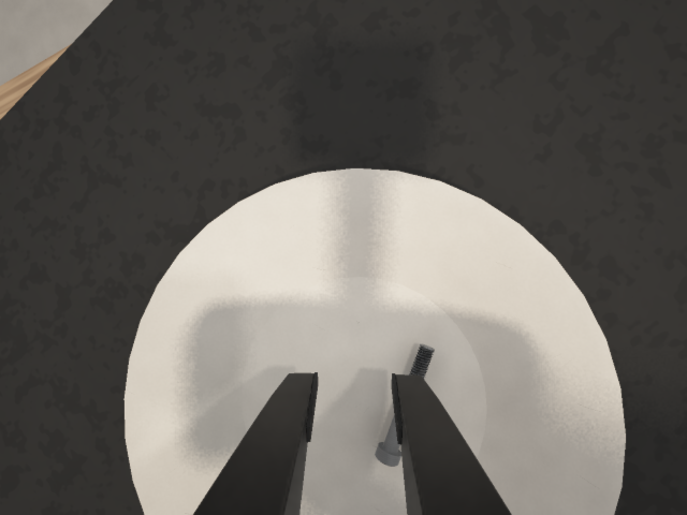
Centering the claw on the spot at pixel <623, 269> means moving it 0.081 m right and 0.022 m up.
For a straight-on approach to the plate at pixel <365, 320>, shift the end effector 0.003 m right and 0.003 m up.
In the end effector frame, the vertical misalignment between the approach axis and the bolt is 0.027 m down.
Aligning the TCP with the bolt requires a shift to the right.
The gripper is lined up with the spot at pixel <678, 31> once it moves 0.098 m right and 0.090 m up.
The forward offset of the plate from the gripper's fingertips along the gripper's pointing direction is 0.027 m.
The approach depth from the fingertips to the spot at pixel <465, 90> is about 0.057 m.
